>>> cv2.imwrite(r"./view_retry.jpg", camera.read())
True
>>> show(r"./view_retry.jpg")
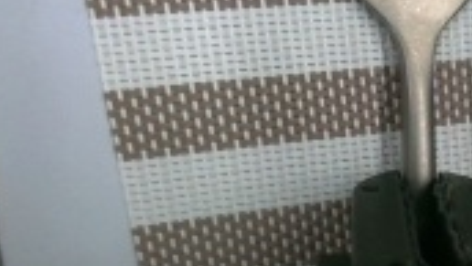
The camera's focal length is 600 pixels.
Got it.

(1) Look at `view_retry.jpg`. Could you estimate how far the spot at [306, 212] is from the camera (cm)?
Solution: 10.5 centimeters.
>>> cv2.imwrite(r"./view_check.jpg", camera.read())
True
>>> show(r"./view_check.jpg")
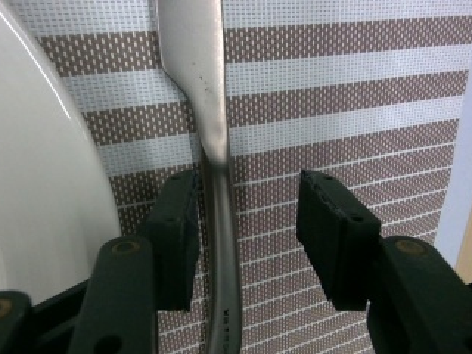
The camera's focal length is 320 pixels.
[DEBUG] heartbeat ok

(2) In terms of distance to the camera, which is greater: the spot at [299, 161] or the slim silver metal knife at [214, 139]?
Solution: The spot at [299, 161].
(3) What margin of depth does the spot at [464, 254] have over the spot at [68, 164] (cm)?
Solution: 15.2 centimeters.
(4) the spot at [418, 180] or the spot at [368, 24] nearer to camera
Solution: The spot at [368, 24].
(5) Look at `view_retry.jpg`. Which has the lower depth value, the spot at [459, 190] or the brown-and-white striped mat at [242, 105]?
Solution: The spot at [459, 190].
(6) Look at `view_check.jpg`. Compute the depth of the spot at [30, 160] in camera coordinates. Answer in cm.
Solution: 7.0 centimeters.
